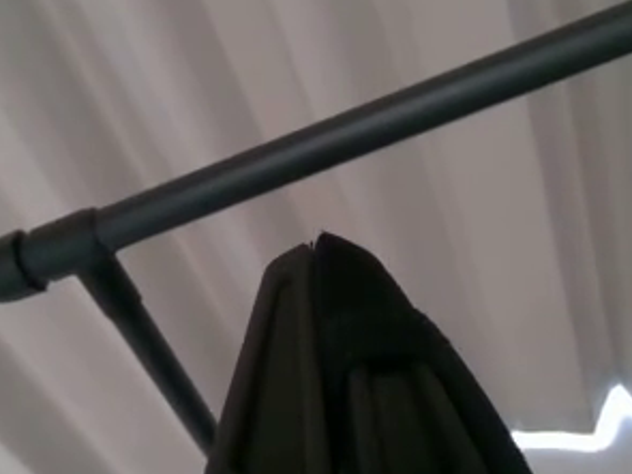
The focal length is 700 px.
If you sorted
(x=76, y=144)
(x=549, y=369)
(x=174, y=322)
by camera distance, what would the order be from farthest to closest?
(x=549, y=369) → (x=174, y=322) → (x=76, y=144)

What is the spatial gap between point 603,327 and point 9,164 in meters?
0.966

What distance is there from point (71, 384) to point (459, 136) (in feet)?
2.268

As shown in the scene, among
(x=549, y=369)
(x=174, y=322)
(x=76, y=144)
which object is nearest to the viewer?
(x=76, y=144)

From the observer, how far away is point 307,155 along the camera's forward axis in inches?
12.29

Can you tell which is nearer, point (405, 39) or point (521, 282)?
point (405, 39)

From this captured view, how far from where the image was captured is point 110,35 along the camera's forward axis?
76.3 cm

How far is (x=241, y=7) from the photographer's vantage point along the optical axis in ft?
2.525

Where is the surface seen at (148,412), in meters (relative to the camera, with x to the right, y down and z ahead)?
(-0.284, 0.298, 1.146)

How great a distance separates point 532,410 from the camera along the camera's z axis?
1.323m

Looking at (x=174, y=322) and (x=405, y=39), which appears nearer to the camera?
(x=405, y=39)

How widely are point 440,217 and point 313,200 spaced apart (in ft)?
0.617

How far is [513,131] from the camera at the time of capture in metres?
0.941

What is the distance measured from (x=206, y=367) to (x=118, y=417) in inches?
7.70

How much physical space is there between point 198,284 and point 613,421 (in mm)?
865

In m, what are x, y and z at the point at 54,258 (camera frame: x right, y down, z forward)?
(-0.119, 0.010, 0.309)

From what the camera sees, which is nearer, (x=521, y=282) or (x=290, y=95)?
(x=290, y=95)

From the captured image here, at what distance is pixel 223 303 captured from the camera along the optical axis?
3.460 ft

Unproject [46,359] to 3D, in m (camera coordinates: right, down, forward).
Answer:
(-0.415, 0.188, 1.031)

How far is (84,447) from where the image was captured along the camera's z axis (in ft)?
3.829

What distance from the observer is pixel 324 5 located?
78.6 cm

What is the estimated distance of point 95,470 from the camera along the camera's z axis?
1224 mm

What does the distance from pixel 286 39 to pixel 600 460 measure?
100.8 centimetres
